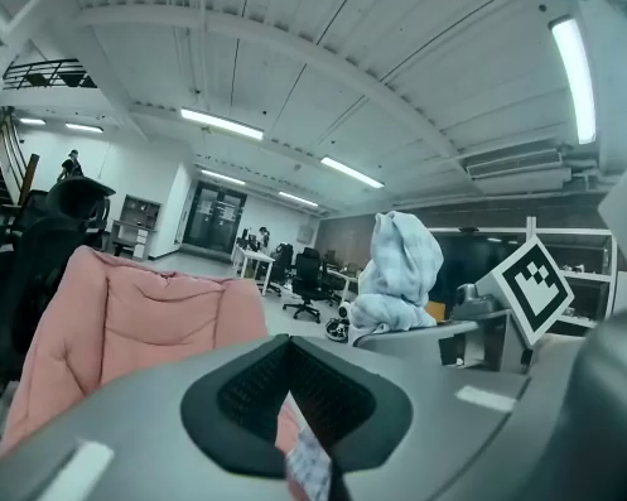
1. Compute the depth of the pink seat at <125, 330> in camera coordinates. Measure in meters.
0.39
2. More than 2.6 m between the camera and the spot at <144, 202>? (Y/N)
Y
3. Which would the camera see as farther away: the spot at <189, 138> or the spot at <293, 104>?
spot at <189, 138>
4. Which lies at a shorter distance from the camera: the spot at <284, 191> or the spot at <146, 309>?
spot at <146, 309>
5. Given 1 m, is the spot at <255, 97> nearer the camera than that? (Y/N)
N
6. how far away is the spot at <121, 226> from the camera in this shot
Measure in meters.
2.91
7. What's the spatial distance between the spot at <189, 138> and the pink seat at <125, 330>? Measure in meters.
4.67
